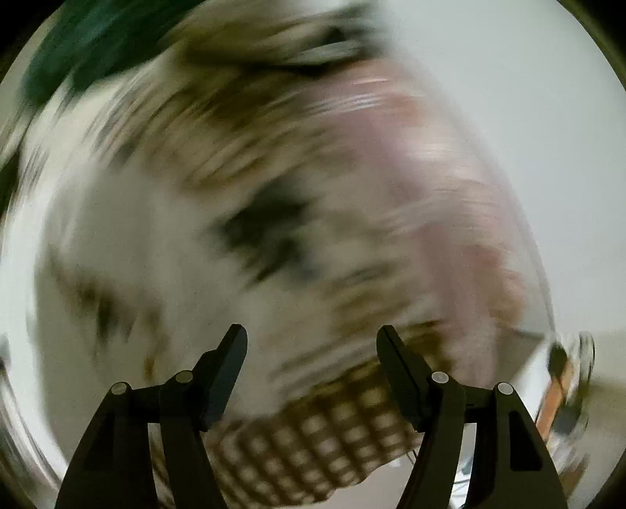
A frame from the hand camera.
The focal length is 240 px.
**Question:** please estimate depth for the brown-and-cream check at (333,442)
Tell me briefly.
**Answer:** Maybe 15.2 cm.

**Question:** what depth is pixel (403,83) at
Answer in a sentence.
**Answer:** Its depth is about 18.7 cm.

**Question:** Let me know the depth of pixel (297,78). Answer in a sentence.
**Answer:** It's 17.7 cm away.

**Question:** Is pixel (265,152) at less than 30 cm from the camera?
**Answer:** Yes

**Question:** In this picture, how far from the camera is pixel (258,268)? Tell me briefly.
**Answer:** Roughly 16.2 cm from the viewpoint.

**Question:** Estimate how far from the lens pixel (317,351) is. Answer in a sentence.
**Answer:** I'd say 15.9 cm.

